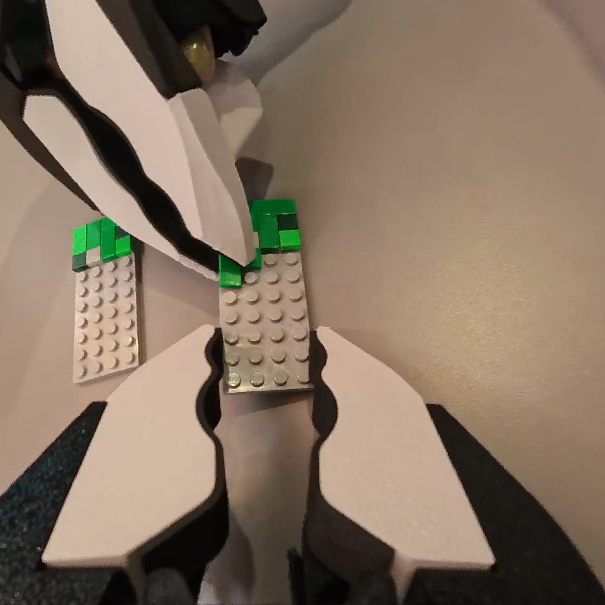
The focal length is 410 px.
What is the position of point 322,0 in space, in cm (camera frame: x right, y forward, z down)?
(0.7, 23.5, -15.0)

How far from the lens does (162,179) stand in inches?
5.33

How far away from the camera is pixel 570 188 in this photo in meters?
0.157

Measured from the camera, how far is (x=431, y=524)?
6.5 centimetres

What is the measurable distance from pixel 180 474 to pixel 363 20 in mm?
228

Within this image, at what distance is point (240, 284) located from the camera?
5.97 inches

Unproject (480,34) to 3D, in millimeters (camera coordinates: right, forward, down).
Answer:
(73, 198, -109)

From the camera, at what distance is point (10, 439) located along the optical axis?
159 mm

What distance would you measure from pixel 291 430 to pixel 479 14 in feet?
0.640

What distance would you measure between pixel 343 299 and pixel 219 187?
59 millimetres

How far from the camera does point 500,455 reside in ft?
0.398

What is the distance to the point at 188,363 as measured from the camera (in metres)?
0.104

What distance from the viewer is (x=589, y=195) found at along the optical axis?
154mm

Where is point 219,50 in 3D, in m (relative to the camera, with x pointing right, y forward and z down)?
(-0.031, 0.154, -0.085)

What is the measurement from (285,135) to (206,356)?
5.14 inches

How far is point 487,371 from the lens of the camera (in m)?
0.134
